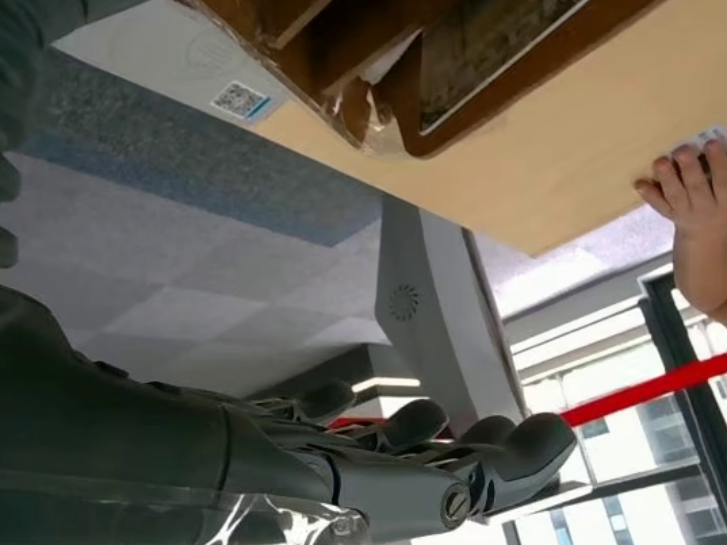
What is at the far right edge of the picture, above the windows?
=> It is a person's hand.
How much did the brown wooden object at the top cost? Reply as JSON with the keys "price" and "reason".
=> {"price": null, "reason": "The photo doesn't show what it cost, so I can't tell."}
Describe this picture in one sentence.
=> A tilted indoor view shows a dark robotic hand near a light wood-coloured tabletop with a brown wooden object on it, a person's hand at the right, and carpet and windows beyond.
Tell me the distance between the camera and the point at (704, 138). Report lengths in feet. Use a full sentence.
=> The depth of the point at (704, 138) is 1.7 feet.
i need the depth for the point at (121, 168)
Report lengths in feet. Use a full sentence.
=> The range from the camera to the point at (121, 168) is 5.3 feet.
